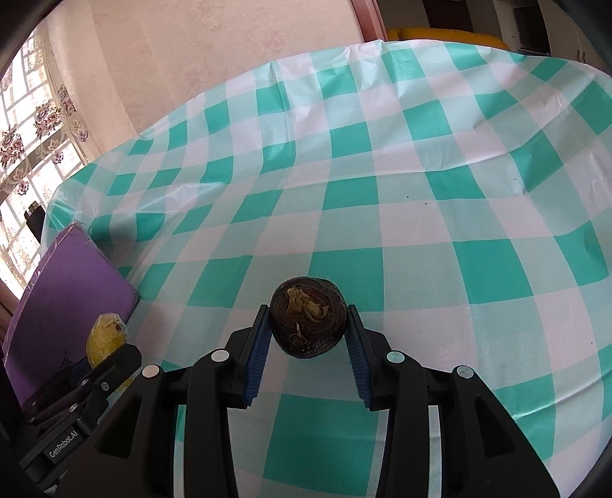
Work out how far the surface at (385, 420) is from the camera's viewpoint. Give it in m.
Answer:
0.095 m or so.
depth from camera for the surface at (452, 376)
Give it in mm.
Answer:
It's about 65 mm away.
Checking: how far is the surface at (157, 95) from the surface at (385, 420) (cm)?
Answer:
Roughly 111.8 cm.
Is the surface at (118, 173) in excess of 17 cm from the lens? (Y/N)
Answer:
Y
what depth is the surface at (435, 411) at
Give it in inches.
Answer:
It's about 3.6 in away.
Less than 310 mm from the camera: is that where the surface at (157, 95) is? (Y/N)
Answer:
N
